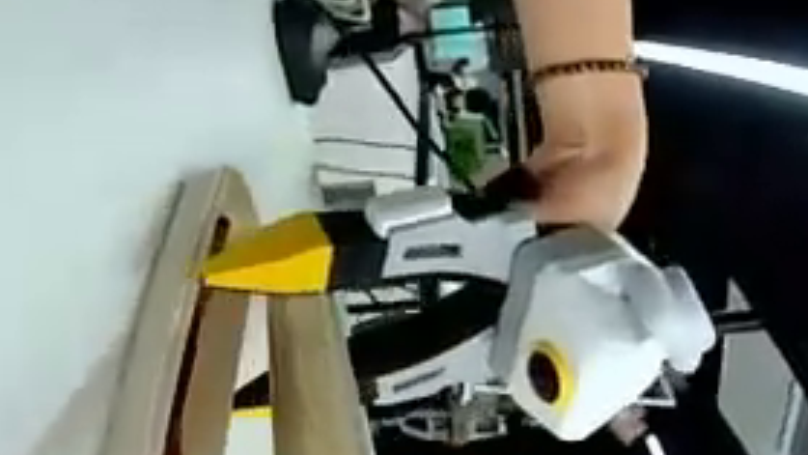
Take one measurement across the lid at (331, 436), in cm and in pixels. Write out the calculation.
Physical size ≈ 2.8 cm
Edges: (273, 443), (368, 433)
Apparent size = √((368 − 273)² + (443 − 433)²) = 96 px
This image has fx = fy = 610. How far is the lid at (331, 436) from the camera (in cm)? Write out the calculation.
Depth = focal length × physical size ÷ apparent size = 610 × 2.8 ÷ 96 = 17.8 cm
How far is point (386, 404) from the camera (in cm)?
31.6
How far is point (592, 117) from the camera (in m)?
0.288
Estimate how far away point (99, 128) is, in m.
0.206
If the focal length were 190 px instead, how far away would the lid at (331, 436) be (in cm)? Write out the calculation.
Depth = focal length × physical size ÷ apparent size = 190 × 2.8 ÷ 96 = 5.5 cm
